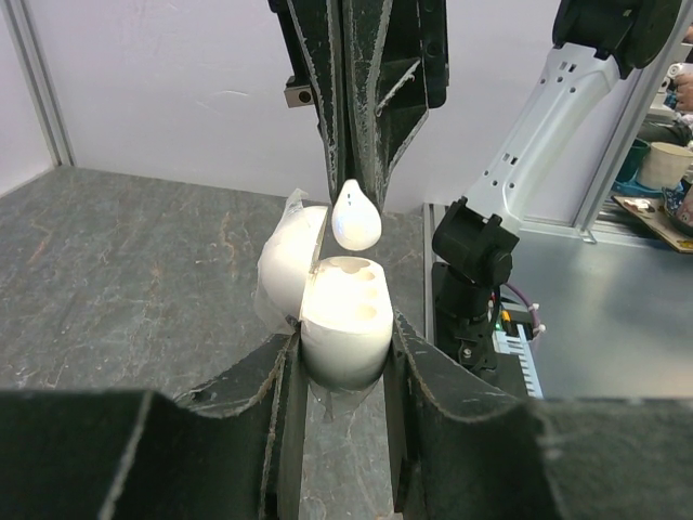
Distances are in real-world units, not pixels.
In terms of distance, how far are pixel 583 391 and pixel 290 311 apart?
0.47m

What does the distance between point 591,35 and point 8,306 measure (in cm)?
70.1

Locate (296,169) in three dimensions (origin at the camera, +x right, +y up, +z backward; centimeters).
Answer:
(-10.7, 17.4, -80.2)

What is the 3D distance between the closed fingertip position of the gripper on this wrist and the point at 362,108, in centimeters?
7.0

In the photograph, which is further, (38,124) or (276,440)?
(38,124)

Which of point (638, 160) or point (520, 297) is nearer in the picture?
point (520, 297)

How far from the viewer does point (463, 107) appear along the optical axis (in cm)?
71.3

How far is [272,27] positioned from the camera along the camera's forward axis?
674 mm

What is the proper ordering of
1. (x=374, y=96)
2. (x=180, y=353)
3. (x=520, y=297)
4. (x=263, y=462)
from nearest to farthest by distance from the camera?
(x=263, y=462) < (x=374, y=96) < (x=180, y=353) < (x=520, y=297)

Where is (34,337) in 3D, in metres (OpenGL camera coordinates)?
(-0.352, -0.083, -0.463)

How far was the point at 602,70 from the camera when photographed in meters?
0.40

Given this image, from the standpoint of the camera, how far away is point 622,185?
0.90 metres

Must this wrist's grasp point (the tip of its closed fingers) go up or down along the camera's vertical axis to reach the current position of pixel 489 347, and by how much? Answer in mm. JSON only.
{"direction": "down", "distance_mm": 83}

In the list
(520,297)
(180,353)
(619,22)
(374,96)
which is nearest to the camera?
(374,96)

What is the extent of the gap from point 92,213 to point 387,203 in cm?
51.2

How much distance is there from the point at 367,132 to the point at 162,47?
0.73 metres

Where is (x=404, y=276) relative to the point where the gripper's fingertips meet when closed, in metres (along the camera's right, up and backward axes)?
(0.077, -0.003, -0.472)

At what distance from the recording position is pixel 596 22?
1.314 feet

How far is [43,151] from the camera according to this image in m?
0.81

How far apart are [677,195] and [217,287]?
86.2cm

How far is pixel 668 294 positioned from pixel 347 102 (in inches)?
27.94

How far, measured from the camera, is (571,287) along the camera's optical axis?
0.64 meters

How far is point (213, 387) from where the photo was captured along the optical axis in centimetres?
8.1

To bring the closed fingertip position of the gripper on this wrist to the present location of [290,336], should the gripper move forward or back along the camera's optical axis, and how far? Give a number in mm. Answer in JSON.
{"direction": "back", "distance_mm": 35}

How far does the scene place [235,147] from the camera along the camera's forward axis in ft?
2.60

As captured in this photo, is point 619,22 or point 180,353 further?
point 180,353

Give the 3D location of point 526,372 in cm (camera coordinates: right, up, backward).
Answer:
(20.1, -12.7, -48.8)
